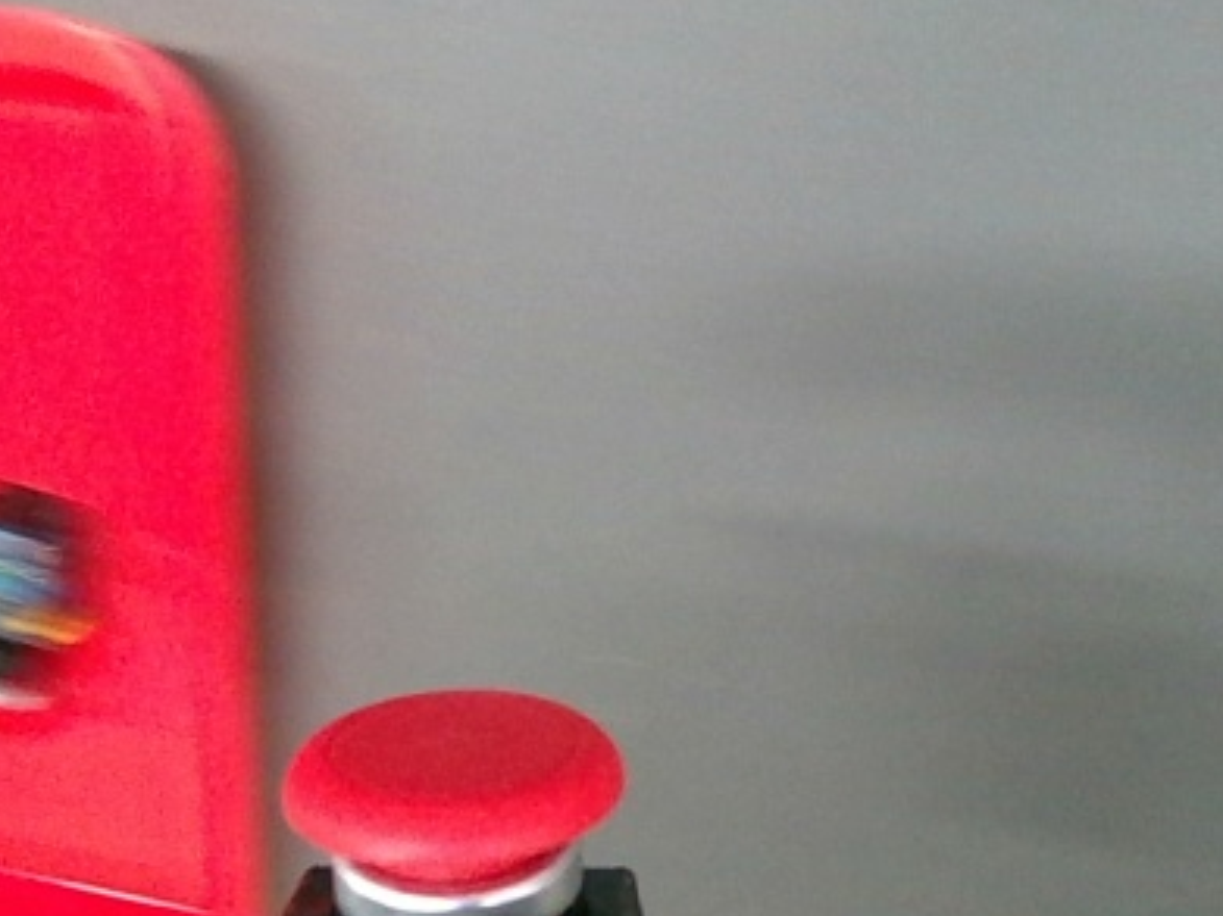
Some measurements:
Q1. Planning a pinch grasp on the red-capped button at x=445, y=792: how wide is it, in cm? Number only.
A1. 3.8

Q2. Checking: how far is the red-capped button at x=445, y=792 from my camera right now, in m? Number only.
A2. 0.133

